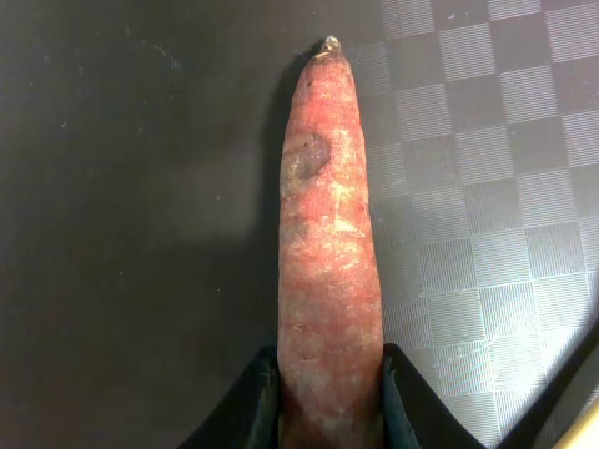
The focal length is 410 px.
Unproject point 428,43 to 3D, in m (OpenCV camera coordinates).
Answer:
(0.032, -0.045, 0.098)

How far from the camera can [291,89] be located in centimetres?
10.3

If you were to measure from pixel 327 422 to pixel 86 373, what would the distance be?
0.072m

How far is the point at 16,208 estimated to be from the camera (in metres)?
0.114

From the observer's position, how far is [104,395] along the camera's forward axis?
0.111 m

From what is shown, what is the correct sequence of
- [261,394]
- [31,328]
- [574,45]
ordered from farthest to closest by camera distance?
1. [31,328]
2. [574,45]
3. [261,394]

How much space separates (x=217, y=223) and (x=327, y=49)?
51 mm

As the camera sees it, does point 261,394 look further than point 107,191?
No

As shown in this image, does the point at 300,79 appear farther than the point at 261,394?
Yes

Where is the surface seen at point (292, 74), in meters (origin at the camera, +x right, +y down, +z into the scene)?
(-0.002, -0.038, 0.103)

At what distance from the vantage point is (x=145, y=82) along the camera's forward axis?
0.109 meters

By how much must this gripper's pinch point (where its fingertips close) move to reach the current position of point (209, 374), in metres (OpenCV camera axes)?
(-0.028, 0.005, 0.011)

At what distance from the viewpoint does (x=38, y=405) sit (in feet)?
0.372

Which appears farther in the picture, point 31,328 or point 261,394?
point 31,328

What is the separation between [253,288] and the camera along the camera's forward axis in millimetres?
105

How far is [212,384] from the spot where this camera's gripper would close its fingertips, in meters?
0.031

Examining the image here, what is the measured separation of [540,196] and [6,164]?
0.140 m

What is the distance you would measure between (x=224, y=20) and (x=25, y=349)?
103 mm

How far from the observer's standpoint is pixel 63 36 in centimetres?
11.3

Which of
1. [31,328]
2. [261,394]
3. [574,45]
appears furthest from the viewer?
[31,328]

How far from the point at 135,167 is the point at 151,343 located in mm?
47

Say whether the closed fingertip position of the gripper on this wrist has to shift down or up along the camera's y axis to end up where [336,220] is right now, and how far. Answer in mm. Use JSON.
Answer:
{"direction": "up", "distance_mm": 35}

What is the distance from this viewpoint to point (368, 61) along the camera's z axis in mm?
100

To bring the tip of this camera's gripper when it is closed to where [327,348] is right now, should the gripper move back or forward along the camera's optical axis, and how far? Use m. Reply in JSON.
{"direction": "back", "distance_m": 0.019}

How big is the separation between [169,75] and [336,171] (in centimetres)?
5.6

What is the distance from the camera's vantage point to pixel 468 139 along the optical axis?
3.81 inches

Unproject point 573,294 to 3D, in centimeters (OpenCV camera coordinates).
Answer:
(6.6, 1.7, 9.3)
